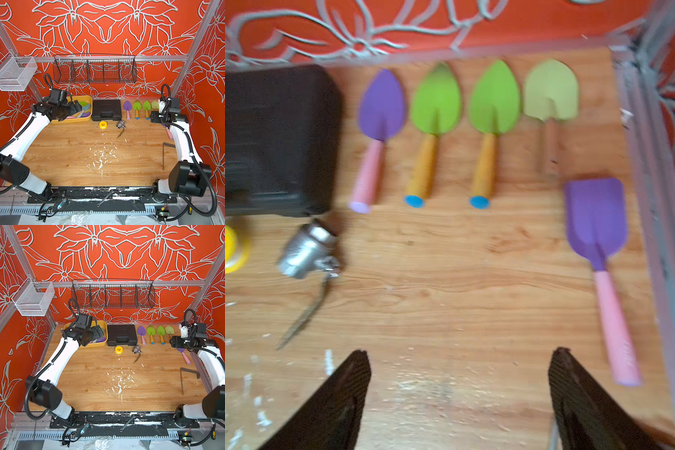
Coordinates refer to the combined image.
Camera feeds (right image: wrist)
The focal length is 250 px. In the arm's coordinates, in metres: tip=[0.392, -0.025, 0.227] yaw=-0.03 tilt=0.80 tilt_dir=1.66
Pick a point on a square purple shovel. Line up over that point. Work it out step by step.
Square purple shovel: pixel (596, 222)
Spot straight below the gripper: (481, 328)
Offset right in the image: about 0.139 m
Offset up in the image: about 0.113 m
Image right, in the arm's axes = (cos(yaw), sin(yaw)) = (cos(-0.03), sin(-0.03)) = (1.000, -0.030)
Image up, in the arm's axes = (-sin(yaw), cos(yaw)) = (0.030, 1.000)
Move = offset right * image right + offset up * image up = 0.139 * (1.000, -0.030) + 0.113 * (0.030, 1.000) = (0.142, 0.109) m
New position = tip + move = (0.392, -0.025) + (0.142, 0.109) = (0.534, 0.084) m
Distance to move = sqrt(0.142^2 + 0.109^2) = 0.179 m
Lined up to begin with (within 0.02 m)? 0.179 >= 0.02, so no
